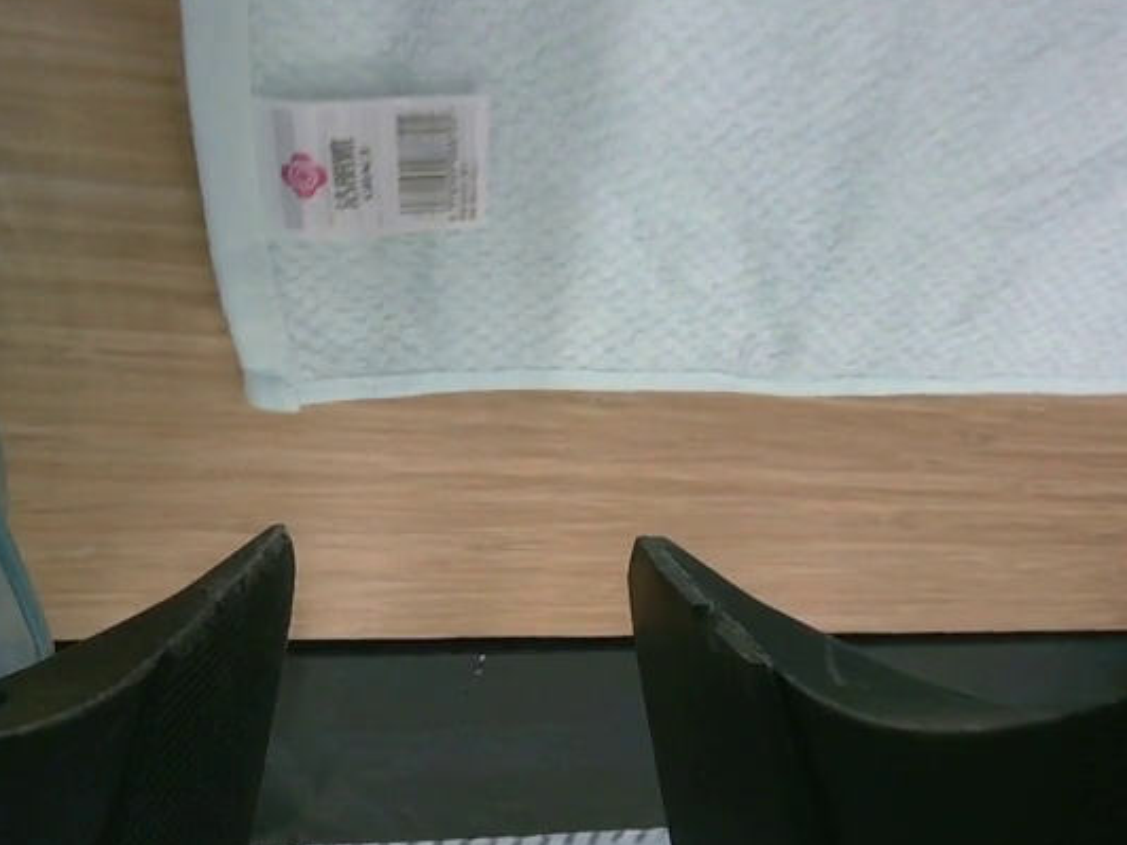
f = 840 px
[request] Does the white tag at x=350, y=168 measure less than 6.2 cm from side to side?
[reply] Yep
